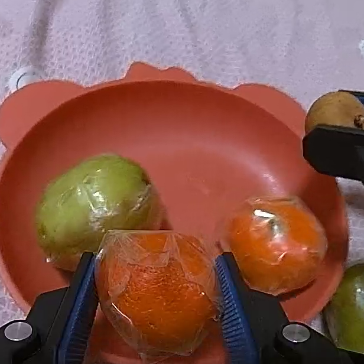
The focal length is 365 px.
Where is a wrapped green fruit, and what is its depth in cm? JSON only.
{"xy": [95, 206], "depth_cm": 12.6}
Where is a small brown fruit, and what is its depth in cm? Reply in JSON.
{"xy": [332, 111], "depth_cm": 11.4}
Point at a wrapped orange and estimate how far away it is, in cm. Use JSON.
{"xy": [277, 243], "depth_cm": 13.4}
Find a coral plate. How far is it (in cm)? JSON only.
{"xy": [203, 129], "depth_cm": 18.2}
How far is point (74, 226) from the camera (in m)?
0.125
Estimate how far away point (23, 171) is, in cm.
14.5
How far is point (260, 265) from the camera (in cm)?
13.3
